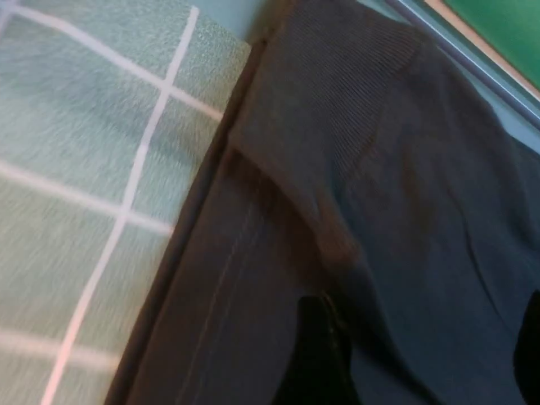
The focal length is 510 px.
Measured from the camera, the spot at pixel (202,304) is 6 in away.
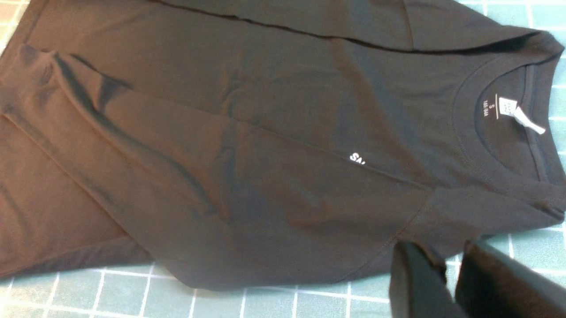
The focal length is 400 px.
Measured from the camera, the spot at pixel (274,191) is 16 in away.
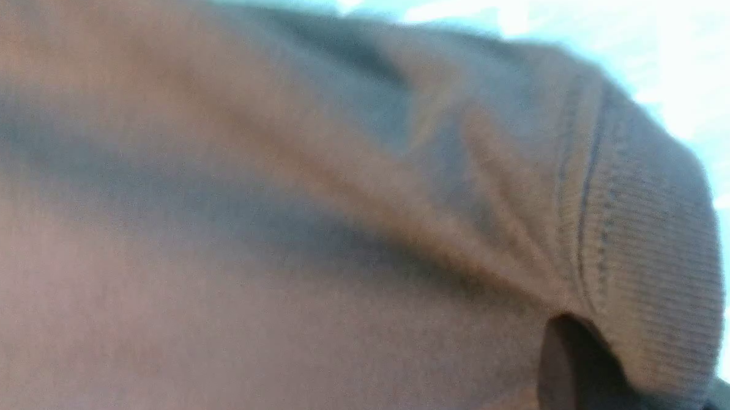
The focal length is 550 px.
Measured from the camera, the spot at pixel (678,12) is 7 in away.
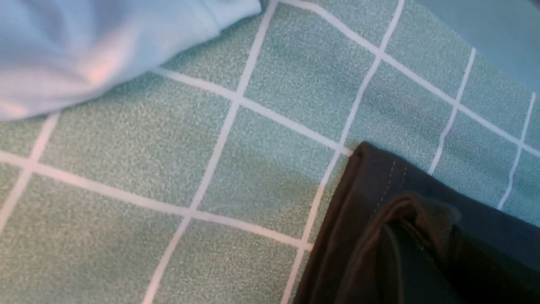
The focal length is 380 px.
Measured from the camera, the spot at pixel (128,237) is 4 in away.
